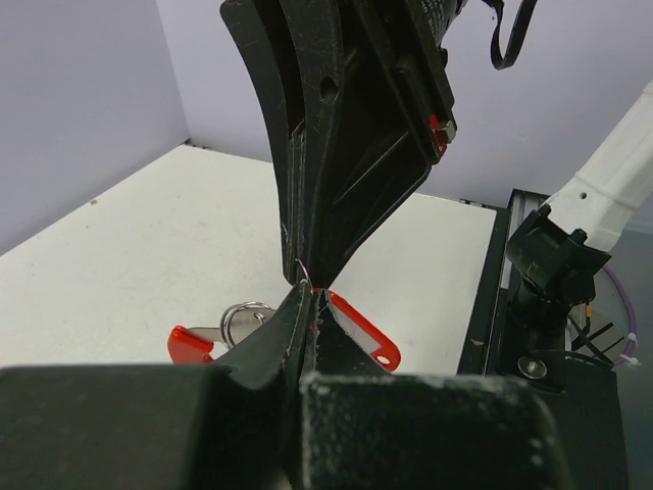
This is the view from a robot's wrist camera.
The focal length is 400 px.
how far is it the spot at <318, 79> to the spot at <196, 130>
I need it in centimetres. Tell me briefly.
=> Approximately 91.4 cm.
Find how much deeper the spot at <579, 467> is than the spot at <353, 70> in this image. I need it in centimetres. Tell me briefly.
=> The spot at <579, 467> is 22.5 cm farther back.
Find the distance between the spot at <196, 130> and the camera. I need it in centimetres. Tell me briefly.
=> 97.0 cm.
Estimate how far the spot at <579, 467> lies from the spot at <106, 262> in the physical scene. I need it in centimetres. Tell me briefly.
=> roughly 65.5 cm
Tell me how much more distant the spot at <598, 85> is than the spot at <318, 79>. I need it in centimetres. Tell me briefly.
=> The spot at <598, 85> sits 44.5 cm further back.
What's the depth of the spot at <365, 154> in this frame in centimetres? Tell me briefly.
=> The depth is 16.5 cm.
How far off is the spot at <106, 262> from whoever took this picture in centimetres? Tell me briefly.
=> The camera is 62.1 cm from the spot at <106, 262>.
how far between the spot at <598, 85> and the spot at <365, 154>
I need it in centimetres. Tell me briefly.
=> The distance is about 60.7 cm.
